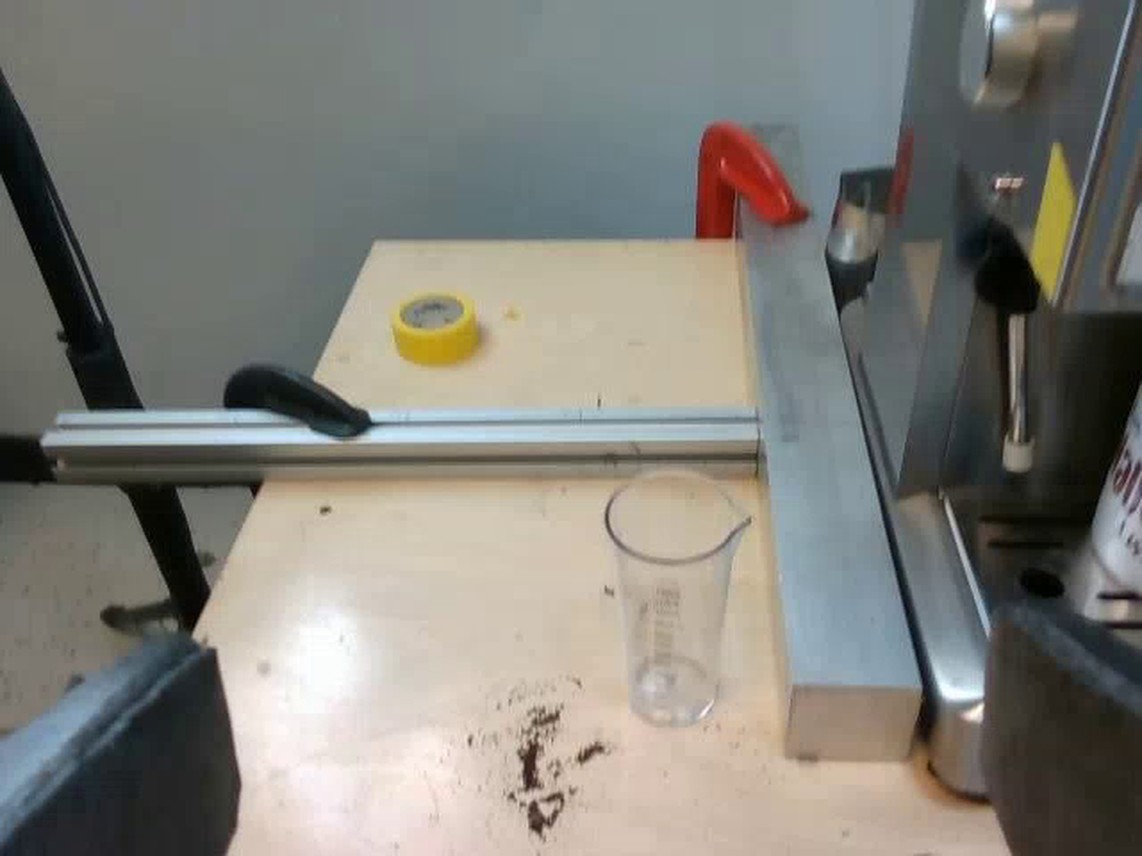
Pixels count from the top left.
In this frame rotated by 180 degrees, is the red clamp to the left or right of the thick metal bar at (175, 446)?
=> Left
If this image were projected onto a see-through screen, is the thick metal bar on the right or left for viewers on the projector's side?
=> Left
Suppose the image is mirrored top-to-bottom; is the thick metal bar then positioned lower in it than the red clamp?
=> No
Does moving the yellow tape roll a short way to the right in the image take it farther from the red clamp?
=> No
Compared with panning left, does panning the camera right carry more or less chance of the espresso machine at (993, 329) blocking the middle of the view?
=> More
